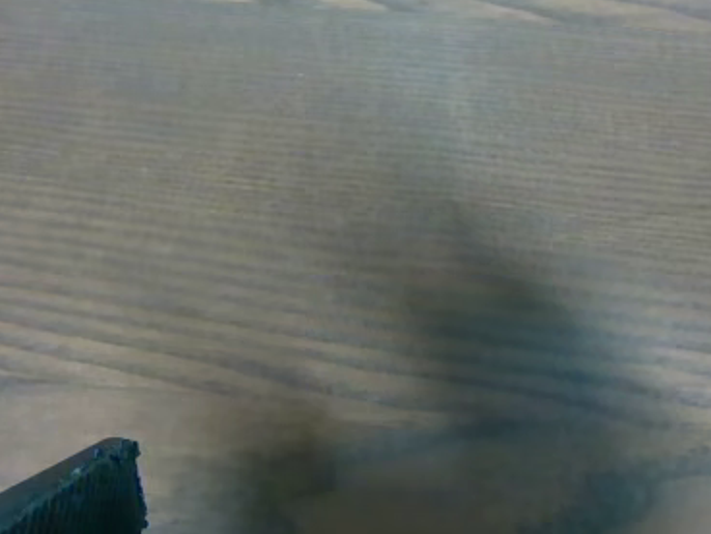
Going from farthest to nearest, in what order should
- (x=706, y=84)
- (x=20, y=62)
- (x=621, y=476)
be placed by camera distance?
(x=20, y=62) > (x=706, y=84) > (x=621, y=476)

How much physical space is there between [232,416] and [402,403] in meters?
0.051

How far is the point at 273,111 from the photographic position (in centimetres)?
25.5

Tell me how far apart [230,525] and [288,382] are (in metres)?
0.043

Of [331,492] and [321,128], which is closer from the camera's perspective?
[331,492]

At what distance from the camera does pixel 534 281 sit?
207 mm

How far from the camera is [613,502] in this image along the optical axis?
0.171 meters

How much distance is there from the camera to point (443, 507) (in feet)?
0.576

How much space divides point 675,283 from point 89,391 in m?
0.192

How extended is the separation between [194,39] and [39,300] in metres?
0.129

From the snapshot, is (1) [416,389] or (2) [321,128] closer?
(1) [416,389]

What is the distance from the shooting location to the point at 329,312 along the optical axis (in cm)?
20.9

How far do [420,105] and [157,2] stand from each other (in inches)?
5.31

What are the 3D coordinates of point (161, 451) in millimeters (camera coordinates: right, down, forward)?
(-56, 54, 192)

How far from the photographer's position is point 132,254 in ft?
0.745

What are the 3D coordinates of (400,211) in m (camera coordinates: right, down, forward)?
(0.017, -0.020, 0.226)

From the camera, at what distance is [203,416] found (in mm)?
196

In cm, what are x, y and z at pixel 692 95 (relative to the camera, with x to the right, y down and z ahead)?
(13.9, -7.0, 24.1)

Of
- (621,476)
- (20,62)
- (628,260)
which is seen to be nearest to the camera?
(621,476)

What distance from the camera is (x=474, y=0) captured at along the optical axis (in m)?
0.279

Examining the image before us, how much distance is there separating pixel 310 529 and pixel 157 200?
128 millimetres

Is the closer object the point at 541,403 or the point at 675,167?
the point at 541,403

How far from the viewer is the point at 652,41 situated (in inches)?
10.14
